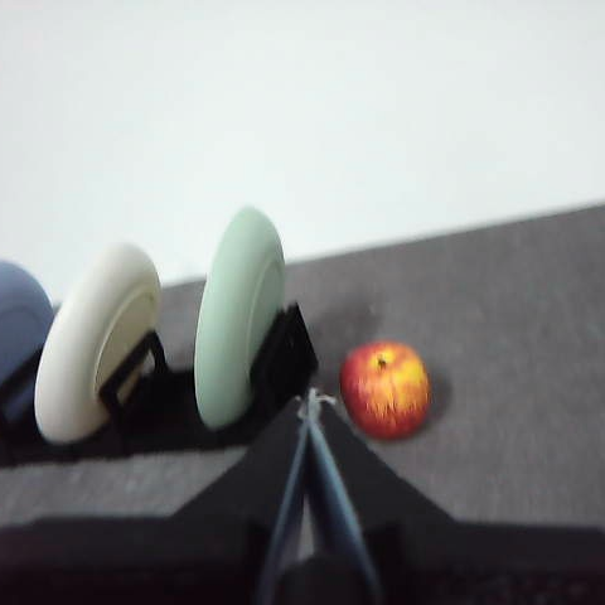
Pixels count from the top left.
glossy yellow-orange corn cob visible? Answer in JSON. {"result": false}
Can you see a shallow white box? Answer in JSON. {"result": false}
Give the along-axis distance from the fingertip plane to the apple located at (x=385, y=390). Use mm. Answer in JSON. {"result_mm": 257}
